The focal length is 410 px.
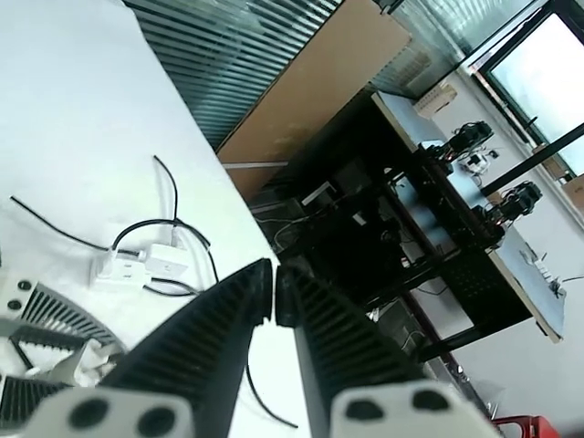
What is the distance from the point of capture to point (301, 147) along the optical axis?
1.696 metres

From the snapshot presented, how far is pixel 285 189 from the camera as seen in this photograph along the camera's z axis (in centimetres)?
207.4

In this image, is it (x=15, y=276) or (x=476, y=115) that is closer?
(x=15, y=276)

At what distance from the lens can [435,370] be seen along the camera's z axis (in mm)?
2111

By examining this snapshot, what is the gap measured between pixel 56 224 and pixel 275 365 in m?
0.289

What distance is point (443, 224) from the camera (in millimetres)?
1474

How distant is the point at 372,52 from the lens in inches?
51.28

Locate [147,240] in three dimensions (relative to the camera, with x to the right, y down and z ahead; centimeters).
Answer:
(-17.7, 2.4, 47.5)

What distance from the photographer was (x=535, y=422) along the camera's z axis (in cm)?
173.2

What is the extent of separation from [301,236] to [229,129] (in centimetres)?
59.2

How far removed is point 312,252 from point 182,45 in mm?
1076

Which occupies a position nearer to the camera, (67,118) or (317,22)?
(67,118)

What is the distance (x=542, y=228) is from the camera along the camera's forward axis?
1922 mm

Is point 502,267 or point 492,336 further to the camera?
point 492,336

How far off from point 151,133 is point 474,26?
5.113ft

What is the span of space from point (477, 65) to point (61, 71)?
6.509 ft

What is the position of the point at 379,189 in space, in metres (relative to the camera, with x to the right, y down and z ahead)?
(0.263, -0.100, 1.376)

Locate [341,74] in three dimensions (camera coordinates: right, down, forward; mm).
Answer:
(132, -468, 1330)

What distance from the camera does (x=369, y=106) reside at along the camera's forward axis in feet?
5.889

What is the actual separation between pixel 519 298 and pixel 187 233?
155.7 cm

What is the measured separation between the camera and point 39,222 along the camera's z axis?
0.399 metres

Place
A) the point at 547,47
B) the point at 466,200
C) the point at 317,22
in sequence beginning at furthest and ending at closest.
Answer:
the point at 547,47
the point at 466,200
the point at 317,22

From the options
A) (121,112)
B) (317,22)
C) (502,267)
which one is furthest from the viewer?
(502,267)
